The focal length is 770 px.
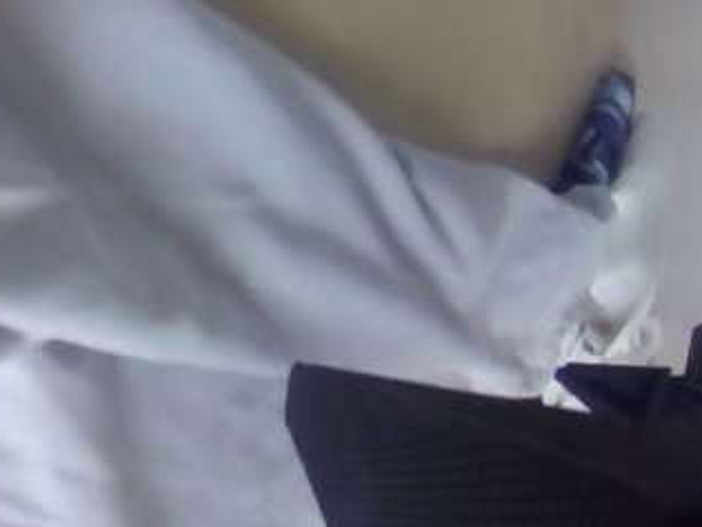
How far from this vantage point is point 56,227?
0.661ft

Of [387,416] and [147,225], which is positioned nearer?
[387,416]

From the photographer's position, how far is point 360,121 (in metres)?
0.32

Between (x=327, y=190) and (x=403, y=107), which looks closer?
(x=327, y=190)

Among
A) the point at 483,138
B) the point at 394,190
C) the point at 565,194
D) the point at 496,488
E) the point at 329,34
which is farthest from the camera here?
the point at 565,194

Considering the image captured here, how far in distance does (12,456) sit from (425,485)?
193 mm

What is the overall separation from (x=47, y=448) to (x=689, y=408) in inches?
18.68

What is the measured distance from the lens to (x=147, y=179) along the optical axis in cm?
23.5

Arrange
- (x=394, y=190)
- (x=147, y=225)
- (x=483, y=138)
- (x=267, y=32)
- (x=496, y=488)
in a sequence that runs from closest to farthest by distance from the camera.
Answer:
1. (x=496, y=488)
2. (x=147, y=225)
3. (x=267, y=32)
4. (x=394, y=190)
5. (x=483, y=138)

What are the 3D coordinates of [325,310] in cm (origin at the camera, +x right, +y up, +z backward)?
(-1.1, -2.0, -33.8)

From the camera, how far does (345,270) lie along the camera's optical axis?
0.34m

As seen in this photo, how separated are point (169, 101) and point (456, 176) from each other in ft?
0.72

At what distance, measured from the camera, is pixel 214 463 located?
32.8 centimetres

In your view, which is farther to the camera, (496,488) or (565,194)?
(565,194)

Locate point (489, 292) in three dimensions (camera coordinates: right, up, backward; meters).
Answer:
(0.094, -0.020, -0.507)

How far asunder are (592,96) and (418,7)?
1.306ft

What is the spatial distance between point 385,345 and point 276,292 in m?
0.11

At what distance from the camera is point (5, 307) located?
0.19m

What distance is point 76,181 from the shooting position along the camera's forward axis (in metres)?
0.21

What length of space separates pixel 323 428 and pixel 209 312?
0.561ft

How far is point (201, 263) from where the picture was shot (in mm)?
263

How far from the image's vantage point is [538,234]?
547 millimetres

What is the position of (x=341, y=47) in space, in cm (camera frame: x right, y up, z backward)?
(-0.2, 9.2, -32.7)
